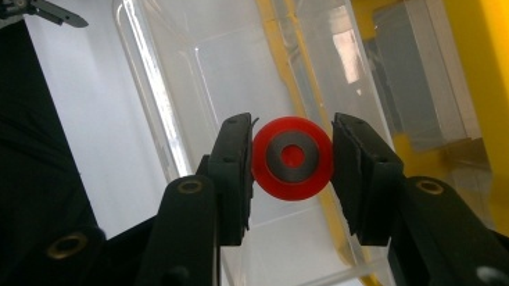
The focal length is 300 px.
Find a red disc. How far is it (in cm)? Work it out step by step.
Pixel: (290, 190)
Edge pixels: (291, 117), (291, 200)
Span in the image = 200 - 117 = 83 px
Real span ~ 2.4 cm
Depth = focal length * real span / span in the image = 300 * 2.4 / 83 = 8.7 cm
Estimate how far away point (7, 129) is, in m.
0.40
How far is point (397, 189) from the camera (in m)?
0.07
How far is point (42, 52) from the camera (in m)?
0.36
